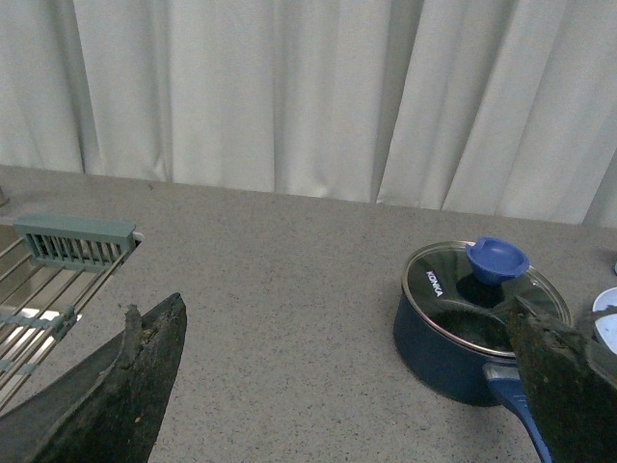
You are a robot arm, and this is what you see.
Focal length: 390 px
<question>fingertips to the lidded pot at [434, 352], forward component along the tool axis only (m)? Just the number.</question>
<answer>0.187</answer>
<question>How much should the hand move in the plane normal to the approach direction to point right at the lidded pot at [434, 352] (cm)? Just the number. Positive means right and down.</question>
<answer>11.2, 21.5</answer>
